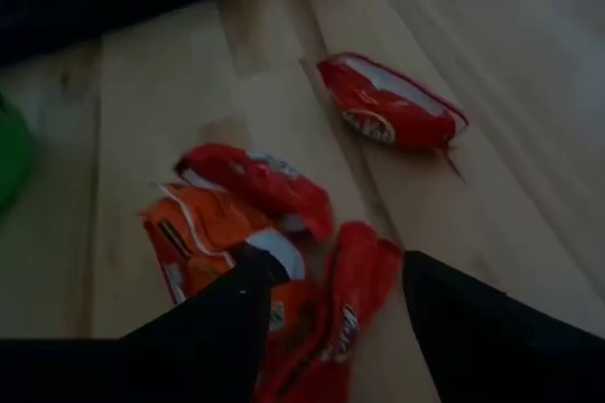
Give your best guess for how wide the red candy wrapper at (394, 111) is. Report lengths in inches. 1.4 in
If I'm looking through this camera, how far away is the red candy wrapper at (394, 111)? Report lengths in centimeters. 17.1 cm
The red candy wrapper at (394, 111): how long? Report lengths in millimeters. 76 mm
